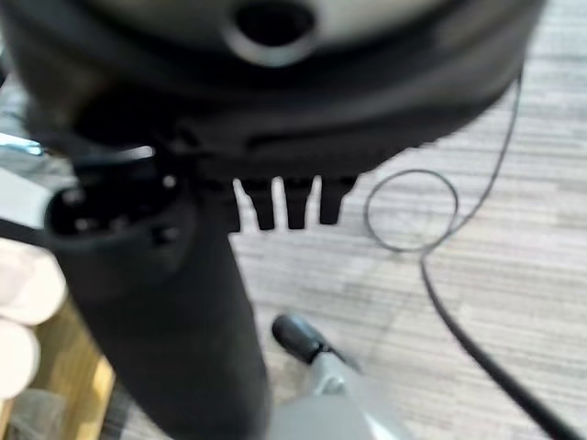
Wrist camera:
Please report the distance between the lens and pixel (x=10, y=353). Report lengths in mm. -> ~313 mm
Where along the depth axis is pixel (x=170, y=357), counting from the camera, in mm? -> ~81 mm
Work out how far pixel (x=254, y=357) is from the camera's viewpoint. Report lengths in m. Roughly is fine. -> ~0.10 m
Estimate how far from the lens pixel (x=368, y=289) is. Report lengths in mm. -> ~538 mm
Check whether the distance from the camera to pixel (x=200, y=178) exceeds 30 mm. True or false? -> True
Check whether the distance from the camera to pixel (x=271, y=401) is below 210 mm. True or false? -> True
